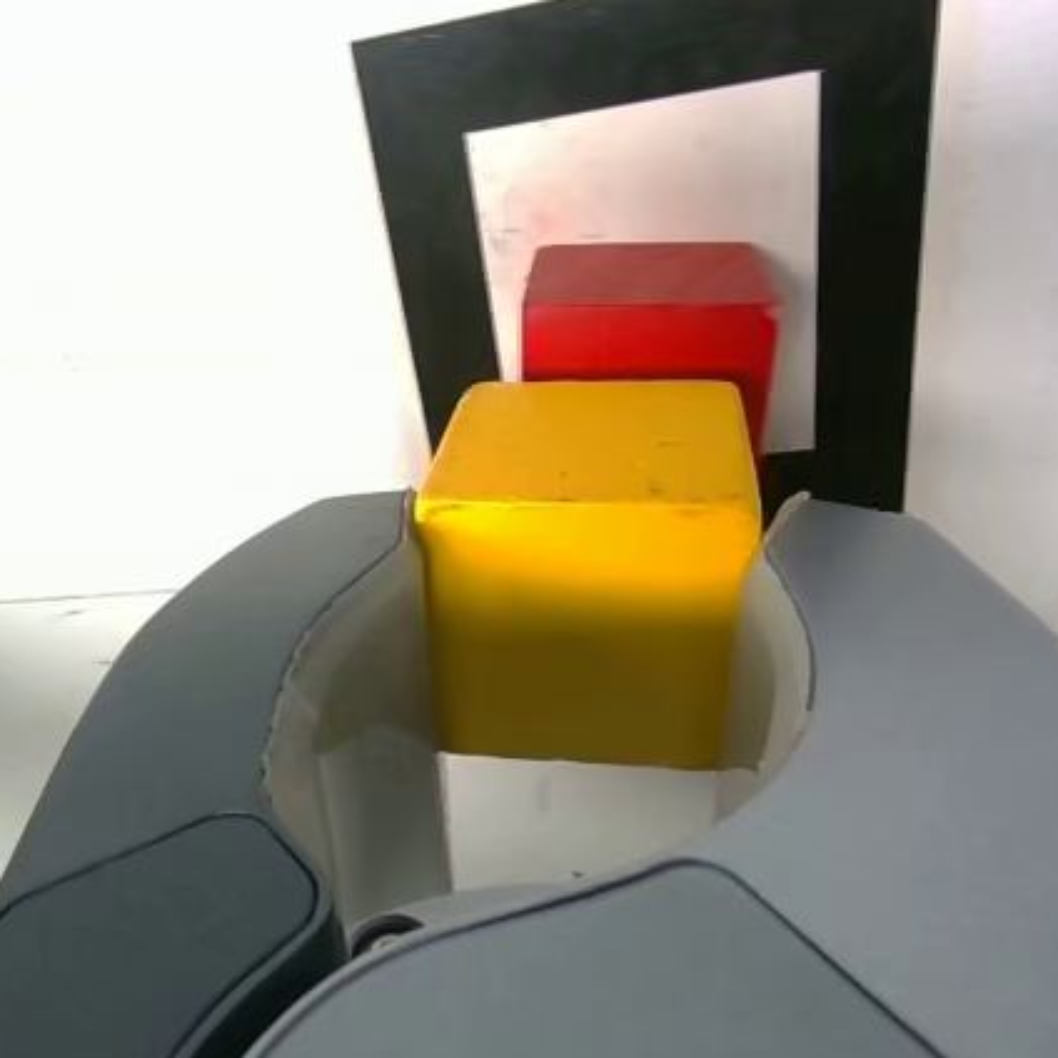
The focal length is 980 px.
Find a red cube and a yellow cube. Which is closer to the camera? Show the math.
Red cube: at (617, 310), depth ≈ 15.3 cm
Yellow cube: at (585, 510), depth ≈ 11.0 cm
Depths: 11.0 < 15.3
Answer: yellow cube
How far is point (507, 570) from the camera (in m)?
0.115
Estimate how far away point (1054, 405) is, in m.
0.186
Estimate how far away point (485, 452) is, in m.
0.124
